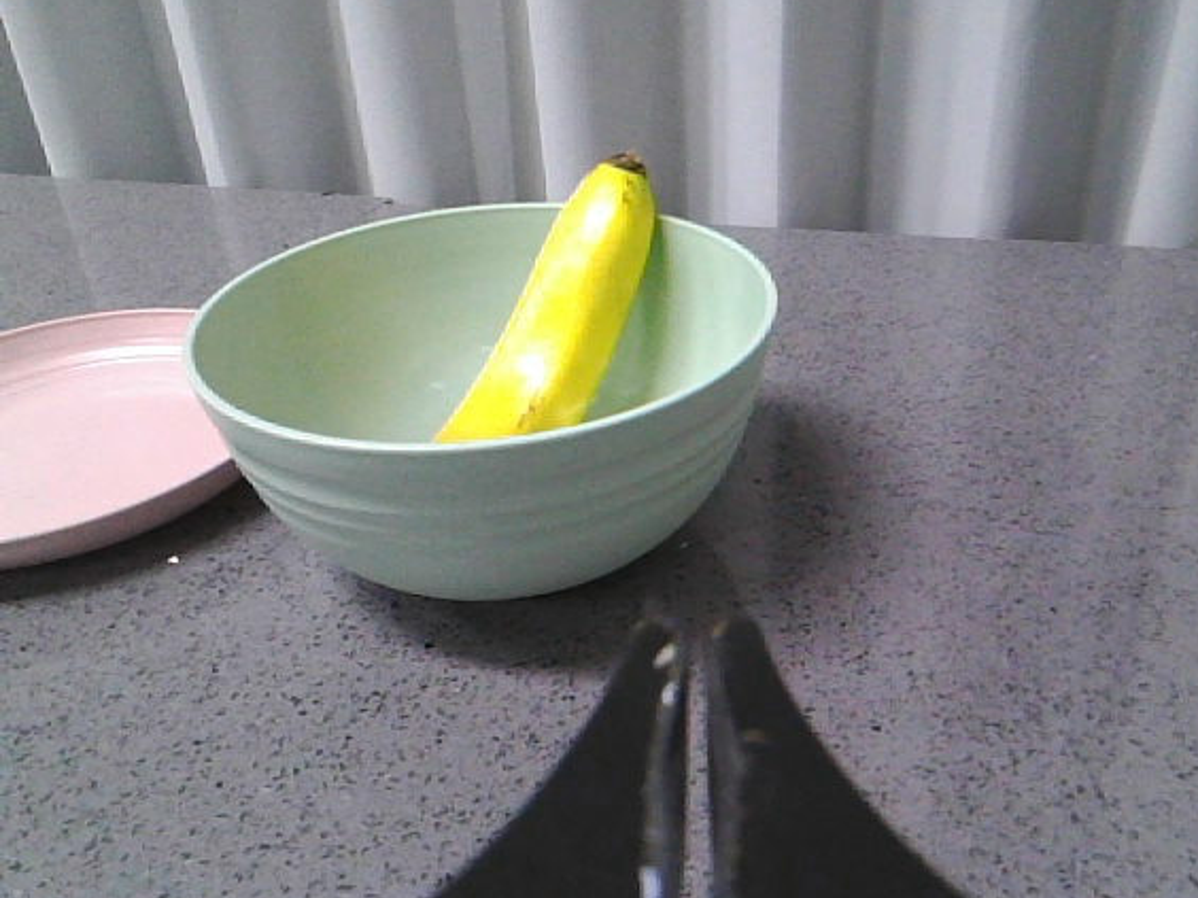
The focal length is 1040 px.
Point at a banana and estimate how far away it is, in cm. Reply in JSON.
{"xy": [544, 368], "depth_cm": 38.2}
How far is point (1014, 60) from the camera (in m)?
0.601
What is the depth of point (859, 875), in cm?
6.9
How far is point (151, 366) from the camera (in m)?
0.507
